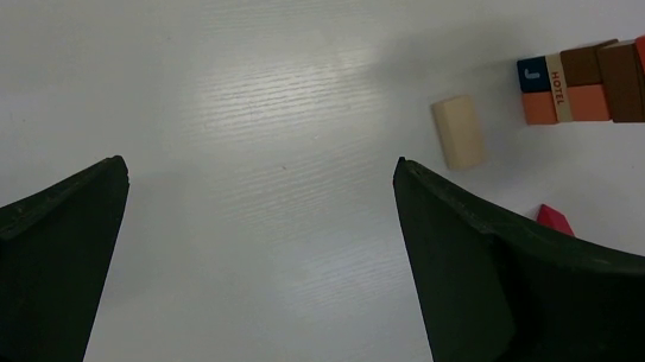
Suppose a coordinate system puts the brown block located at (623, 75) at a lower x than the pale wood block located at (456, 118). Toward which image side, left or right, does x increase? left
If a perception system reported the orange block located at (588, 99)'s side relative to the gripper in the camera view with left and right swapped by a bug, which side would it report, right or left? left
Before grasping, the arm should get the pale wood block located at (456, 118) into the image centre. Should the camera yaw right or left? right
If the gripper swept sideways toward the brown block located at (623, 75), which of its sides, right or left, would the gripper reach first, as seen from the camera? left
